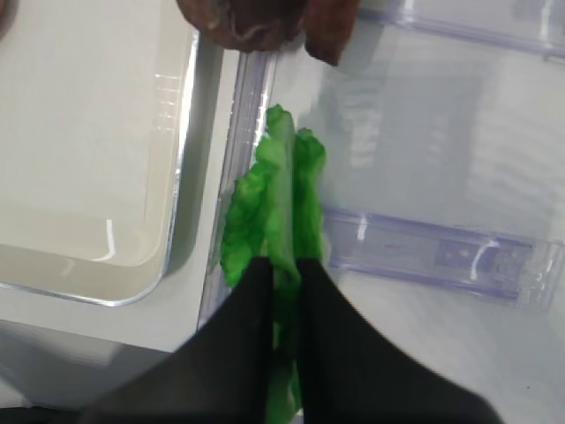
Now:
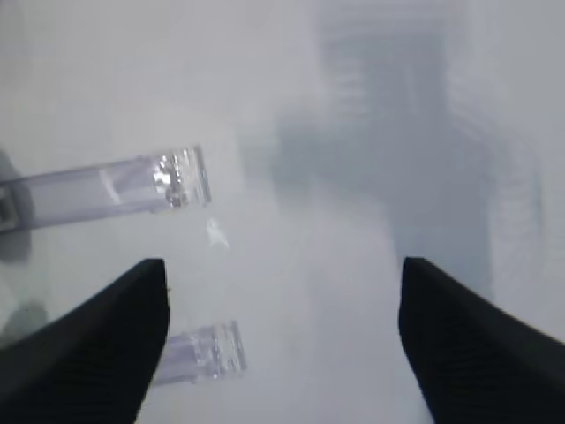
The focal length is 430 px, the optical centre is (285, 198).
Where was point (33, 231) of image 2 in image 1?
[389, 26]
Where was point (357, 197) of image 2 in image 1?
out of view
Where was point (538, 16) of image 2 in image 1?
out of view
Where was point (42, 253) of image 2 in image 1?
[385, 59]
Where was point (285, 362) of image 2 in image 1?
out of view
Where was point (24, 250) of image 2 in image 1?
[364, 46]
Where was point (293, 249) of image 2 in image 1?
out of view
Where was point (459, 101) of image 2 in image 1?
out of view
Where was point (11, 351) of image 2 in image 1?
on the gripper
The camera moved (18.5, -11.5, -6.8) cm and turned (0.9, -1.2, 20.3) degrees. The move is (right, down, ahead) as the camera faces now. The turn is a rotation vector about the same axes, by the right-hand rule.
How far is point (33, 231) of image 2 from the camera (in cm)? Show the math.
Match in image 1: (389, 26)
Lens distortion: small
Without the rotation = (389, 26) rotated by (-0.9, 1.2, -20.3) degrees = (333, 6)
Shift in x = 333 − 33 = 300 px
Pixels from centre = 333 − 285 = 48 px
Depth = (focal length × move right − pixels from centre × move ahead) / shift = (430 × 18.5 − 48 × (-6.8)) / 300 = (7955 − (-326.4)) / 300 = 8281.4 / 300 = 27.6 cm
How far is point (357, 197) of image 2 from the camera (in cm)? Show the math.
Match in image 1: out of view, so can't triangulate
Depth by eye ≈ 27.7 cm
